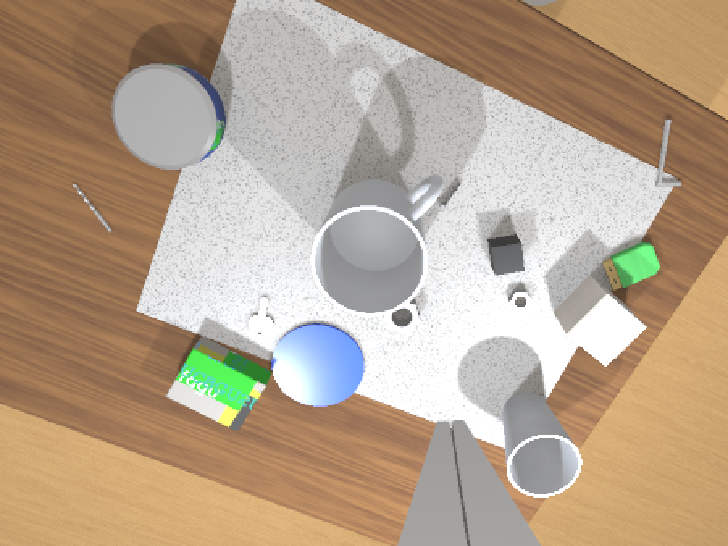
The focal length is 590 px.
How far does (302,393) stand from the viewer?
24.52 inches

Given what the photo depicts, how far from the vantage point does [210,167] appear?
0.55 metres

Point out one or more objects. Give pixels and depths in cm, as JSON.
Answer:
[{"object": "cup", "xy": [541, 456], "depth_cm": 58.7}, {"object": "block", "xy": [506, 254], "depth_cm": 53.5}, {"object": "cube", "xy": [598, 320], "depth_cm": 52.5}, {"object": "nut", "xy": [407, 322], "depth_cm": 58.3}, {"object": "mug", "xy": [373, 246], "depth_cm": 56.5}, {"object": "can", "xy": [168, 115], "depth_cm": 50.6}]

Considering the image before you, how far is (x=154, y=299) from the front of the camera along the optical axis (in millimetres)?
601

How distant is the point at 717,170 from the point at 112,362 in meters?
0.62

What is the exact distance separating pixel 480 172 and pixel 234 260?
247mm

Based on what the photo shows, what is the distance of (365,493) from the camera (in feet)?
2.19

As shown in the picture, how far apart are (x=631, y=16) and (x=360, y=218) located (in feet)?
2.84

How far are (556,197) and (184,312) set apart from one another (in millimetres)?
377

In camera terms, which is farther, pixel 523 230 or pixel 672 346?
pixel 672 346

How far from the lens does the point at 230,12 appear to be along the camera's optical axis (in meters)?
0.51

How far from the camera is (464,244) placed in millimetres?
563

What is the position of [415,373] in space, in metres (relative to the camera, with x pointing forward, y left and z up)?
(0.613, -0.054, -0.105)

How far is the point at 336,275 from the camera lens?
1.708 feet

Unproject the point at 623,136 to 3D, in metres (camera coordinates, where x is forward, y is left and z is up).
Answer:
(0.520, -0.237, 0.125)

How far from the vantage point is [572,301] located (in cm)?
56.2
